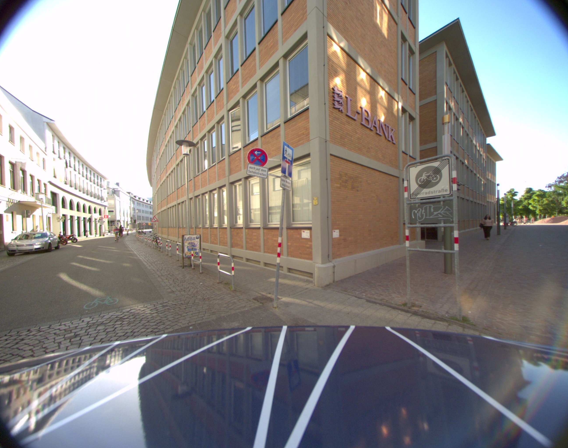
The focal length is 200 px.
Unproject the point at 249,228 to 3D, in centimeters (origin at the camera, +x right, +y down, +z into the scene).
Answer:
(-134, 16, 790)

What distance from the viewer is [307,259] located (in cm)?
539

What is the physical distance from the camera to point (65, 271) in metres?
7.73

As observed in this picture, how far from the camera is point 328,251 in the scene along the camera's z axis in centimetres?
521

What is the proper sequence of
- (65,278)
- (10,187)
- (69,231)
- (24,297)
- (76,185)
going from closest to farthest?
(24,297) < (65,278) < (10,187) < (69,231) < (76,185)

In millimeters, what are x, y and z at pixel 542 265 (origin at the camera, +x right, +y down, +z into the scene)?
(8799, 1415, 6719)

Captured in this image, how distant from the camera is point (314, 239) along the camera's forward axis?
16.8ft

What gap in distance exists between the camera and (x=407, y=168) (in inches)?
361

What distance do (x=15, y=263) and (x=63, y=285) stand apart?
814 centimetres

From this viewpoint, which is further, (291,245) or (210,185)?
(210,185)

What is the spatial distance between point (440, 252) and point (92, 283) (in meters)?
13.9

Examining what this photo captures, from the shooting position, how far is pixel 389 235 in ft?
26.3

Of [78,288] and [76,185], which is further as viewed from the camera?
[76,185]

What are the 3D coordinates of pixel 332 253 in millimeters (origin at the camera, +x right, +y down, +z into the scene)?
(1311, 814, 5402)

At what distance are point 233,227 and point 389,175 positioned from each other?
674 centimetres

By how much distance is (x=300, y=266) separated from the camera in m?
5.57

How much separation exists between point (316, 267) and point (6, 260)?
59.1 feet

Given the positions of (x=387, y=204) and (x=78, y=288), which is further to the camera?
(x=387, y=204)

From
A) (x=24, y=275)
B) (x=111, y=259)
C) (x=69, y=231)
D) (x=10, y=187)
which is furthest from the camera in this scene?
(x=69, y=231)

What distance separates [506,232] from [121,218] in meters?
97.1

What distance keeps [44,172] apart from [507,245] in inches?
1747

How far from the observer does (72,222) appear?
36.3m

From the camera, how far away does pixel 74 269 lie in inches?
317
